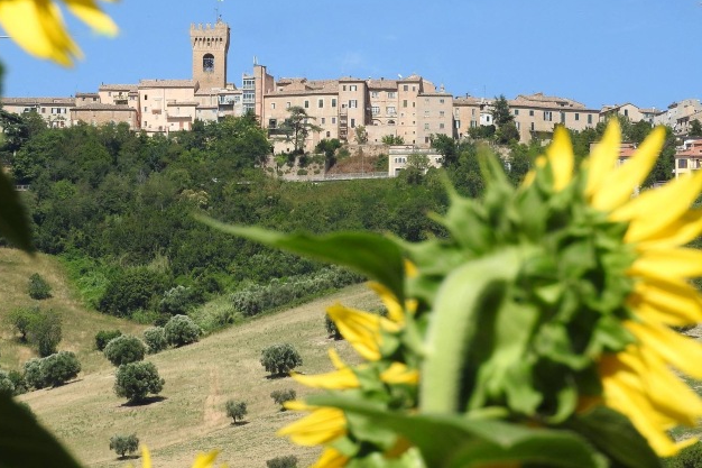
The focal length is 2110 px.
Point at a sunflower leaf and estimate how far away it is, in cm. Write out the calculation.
Location: (335, 250)
Endpoints: (199, 217), (403, 266)
Apparent size = sqrt((403 - 199)^2 + (266 - 217)^2) = 210 px
Real size: about 13.5 cm
Distance = focal length * real size / apparent size = 2110 * 13.5 / 210 = 135.6 cm
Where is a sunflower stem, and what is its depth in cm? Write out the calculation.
Location: (460, 326)
Endpoints: (423, 411), (493, 254)
Apparent size = sqrt((493 - 423)^2 + (411 - 254)^2) = 172 px
Real size: about 11.0 cm
Distance = focal length * real size / apparent size = 2110 * 11.0 / 172 = 134.9 cm
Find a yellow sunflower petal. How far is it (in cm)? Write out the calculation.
Location: (628, 174)
Endpoints: (597, 208), (664, 129)
Apparent size = sqrt((664 - 597)^2 + (208 - 129)^2) = 104 px
Real size: about 6.6 cm
Distance = focal length * real size / apparent size = 2110 * 6.6 / 104 = 133.9 cm
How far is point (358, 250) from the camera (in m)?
1.351
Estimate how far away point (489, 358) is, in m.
1.347
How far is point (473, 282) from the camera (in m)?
1.345
